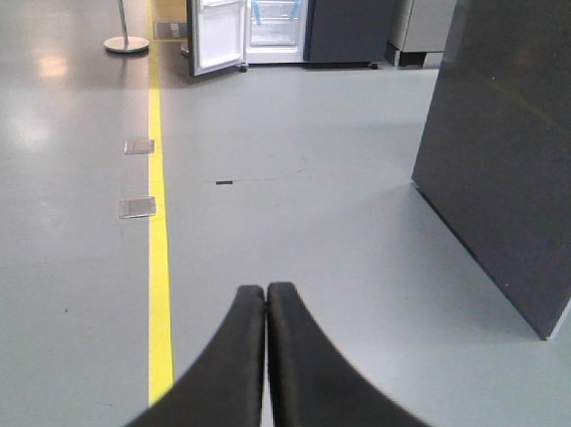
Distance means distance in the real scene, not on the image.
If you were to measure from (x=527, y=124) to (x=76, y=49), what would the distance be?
2.637 meters

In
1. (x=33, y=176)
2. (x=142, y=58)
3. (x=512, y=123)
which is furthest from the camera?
(x=142, y=58)

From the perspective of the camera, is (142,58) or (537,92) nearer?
(537,92)

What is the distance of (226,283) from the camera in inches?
54.43

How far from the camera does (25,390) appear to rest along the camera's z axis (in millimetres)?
1074

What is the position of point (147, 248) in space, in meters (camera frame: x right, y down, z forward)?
(-0.416, 0.106, 1.480)

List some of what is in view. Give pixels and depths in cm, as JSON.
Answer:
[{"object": "fridge", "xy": [278, 35], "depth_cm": 283.9}]

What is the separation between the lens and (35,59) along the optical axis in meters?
2.761

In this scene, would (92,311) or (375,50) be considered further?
(375,50)

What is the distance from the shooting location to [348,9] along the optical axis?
2.724 meters

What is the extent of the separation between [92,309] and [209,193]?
614 millimetres

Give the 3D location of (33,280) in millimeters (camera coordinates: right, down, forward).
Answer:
(-692, 183, 1342)

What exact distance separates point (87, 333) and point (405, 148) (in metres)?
1.469

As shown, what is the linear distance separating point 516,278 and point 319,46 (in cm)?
187.1

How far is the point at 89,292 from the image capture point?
1.319 m

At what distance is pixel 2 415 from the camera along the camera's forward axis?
3.362 feet

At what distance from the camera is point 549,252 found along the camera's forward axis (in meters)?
1.273

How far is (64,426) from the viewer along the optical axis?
1.021 m
